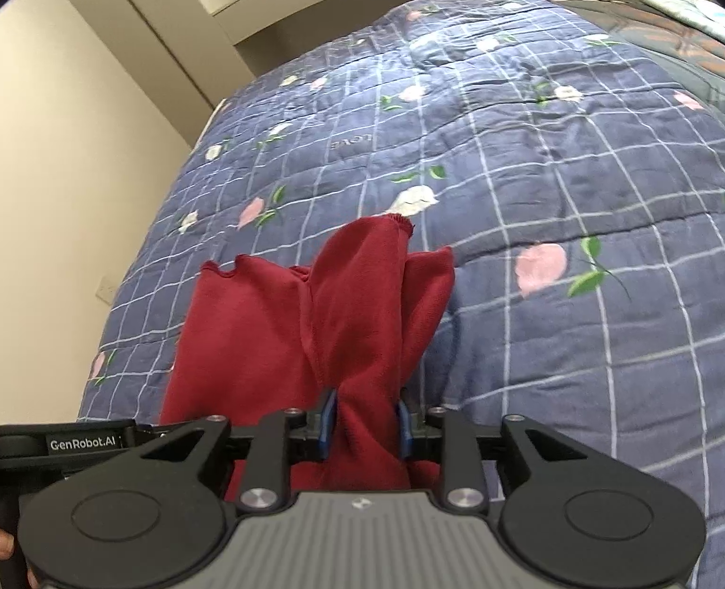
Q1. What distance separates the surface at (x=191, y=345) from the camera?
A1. 21.3cm

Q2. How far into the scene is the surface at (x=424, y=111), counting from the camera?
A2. 43.6cm

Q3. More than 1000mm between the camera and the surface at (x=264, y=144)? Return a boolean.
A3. false

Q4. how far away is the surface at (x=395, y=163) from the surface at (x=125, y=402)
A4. 45.0cm

